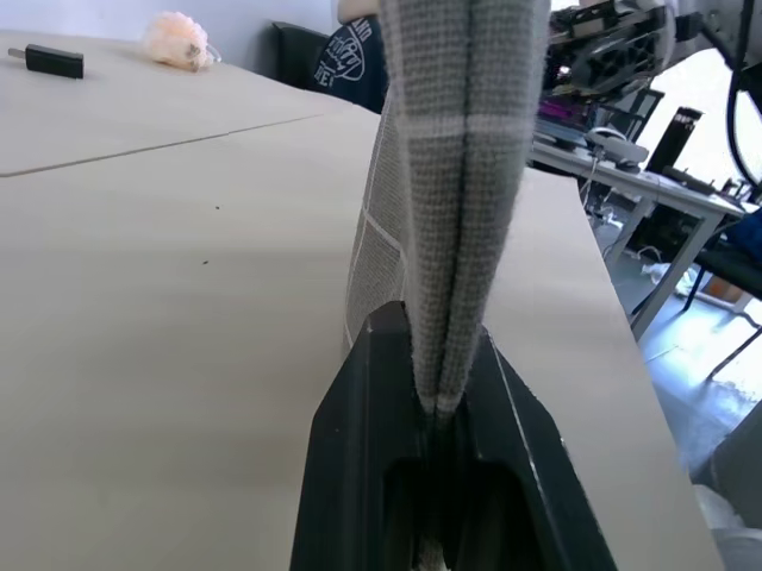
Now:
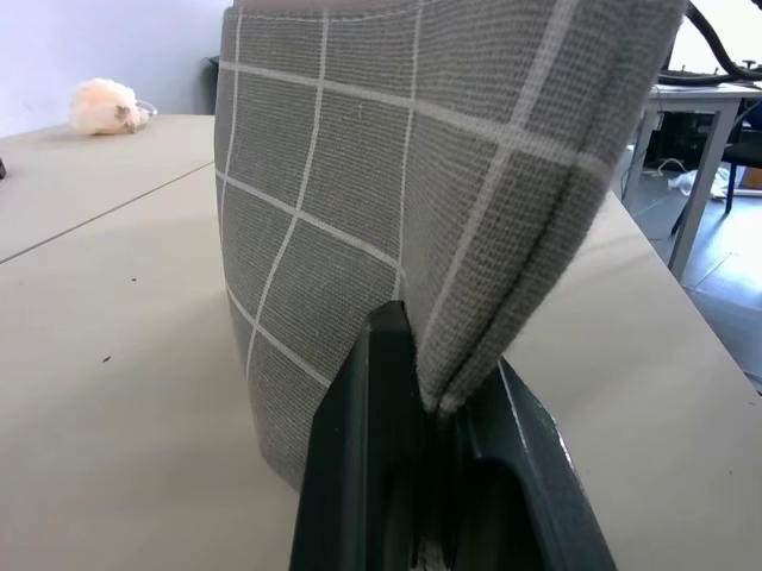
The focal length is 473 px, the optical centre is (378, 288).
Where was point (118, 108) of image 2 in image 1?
[191, 46]
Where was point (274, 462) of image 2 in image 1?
hidden
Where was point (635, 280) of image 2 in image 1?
[603, 329]
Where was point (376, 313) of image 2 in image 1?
on the gripper
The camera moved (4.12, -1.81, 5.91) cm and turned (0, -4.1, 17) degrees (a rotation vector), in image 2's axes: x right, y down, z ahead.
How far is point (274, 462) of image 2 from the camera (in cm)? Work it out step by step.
Match in image 1: hidden, so can't triangulate
Depth by eye: about 13.3 cm
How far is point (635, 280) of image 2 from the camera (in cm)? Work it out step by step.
Match in image 1: (603, 329)
Lens distortion: small
With the camera's turn undone = (603, 329) rotated by (0, 4.1, -17) degrees = (648, 255)
Disparity in y = 255 - 280 = -25 px
Pixels from centre = 255 - 288 = -33 px
Depth = (focal length * move down - pixels from centre * move ahead) / disparity = (473 * (-1.81) - (-33) * 5.91) / (-25) = (-856.13 - (-195.03)) / (-25) = -661.1 / (-25) = 26.4 cm
